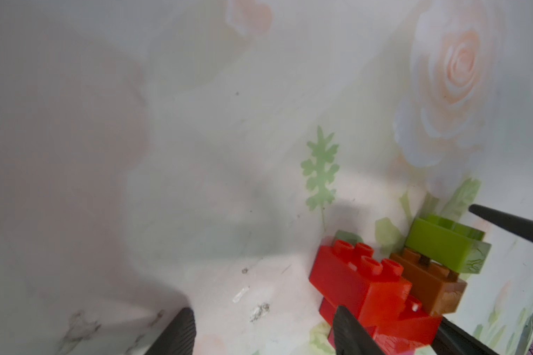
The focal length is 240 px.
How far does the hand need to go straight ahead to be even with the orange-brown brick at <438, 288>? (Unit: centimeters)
2.9
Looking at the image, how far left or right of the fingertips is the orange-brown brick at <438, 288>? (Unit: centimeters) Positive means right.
+9.4
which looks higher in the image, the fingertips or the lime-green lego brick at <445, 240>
The lime-green lego brick at <445, 240>.
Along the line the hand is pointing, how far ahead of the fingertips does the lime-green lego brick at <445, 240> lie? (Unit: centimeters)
4.9
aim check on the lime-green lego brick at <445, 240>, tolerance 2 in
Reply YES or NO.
NO.
